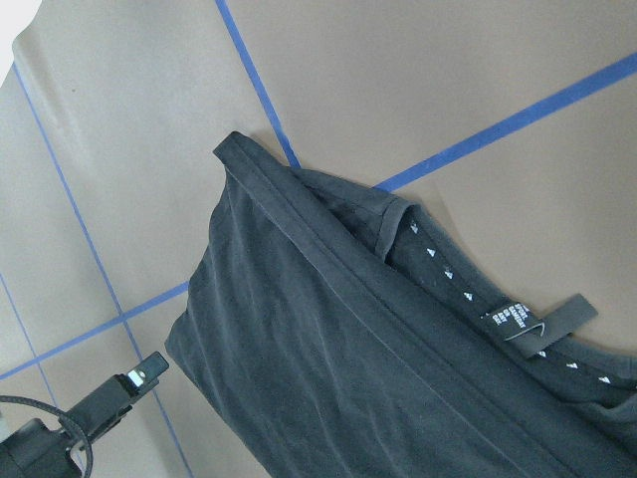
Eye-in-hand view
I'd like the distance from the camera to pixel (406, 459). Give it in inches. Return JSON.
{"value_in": 15.3}
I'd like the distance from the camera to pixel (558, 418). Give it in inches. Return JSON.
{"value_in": 11.7}
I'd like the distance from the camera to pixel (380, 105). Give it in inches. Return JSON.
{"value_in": 13.2}
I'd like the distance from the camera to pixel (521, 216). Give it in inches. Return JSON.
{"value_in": 11.6}
